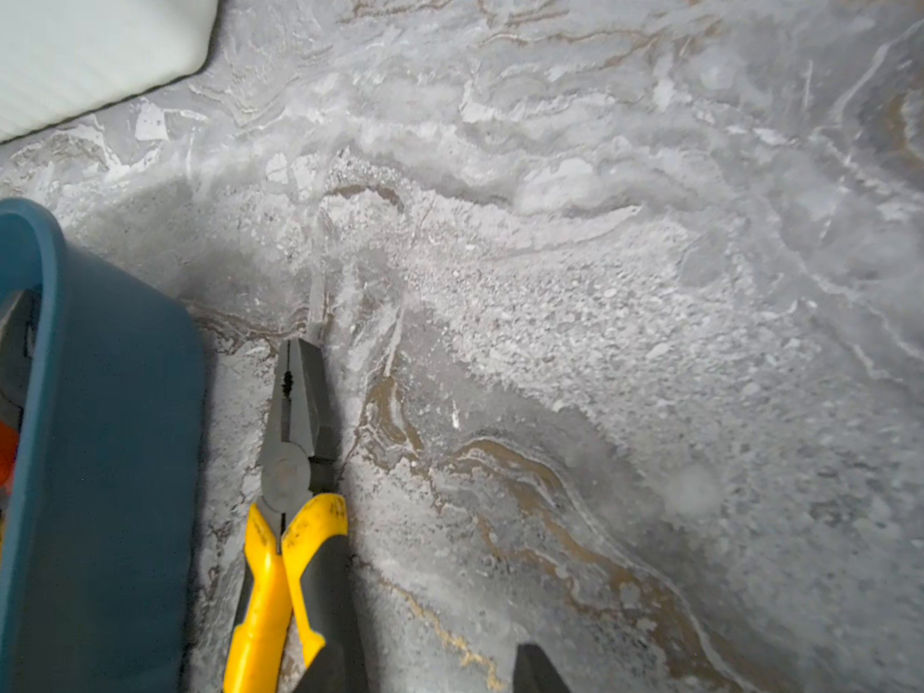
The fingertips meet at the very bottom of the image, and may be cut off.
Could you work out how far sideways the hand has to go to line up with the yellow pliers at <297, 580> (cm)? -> left 4.1 cm
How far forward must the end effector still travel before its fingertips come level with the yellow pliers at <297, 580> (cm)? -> 4.0 cm
